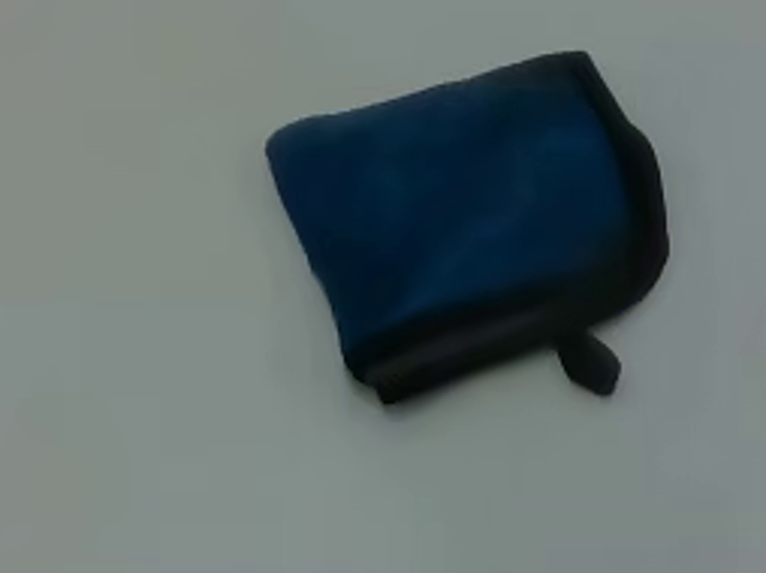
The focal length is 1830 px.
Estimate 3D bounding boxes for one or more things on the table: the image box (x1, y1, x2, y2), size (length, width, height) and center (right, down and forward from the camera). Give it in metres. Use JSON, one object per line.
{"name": "dark blue folded cloth", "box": [265, 54, 666, 404], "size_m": [0.114, 0.113, 0.020], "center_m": [0.032, -0.017, 0.584]}

